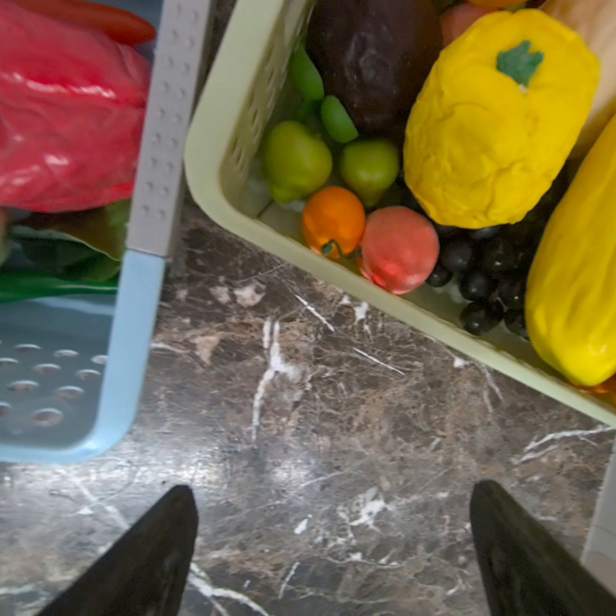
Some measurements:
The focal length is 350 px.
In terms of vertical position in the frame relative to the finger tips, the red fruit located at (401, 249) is further up.
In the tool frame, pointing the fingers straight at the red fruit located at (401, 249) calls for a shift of 3.4 centimeters right and 3.6 centimeters up.
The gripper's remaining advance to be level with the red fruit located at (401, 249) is 9.7 centimeters.
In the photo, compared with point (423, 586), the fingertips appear higher.
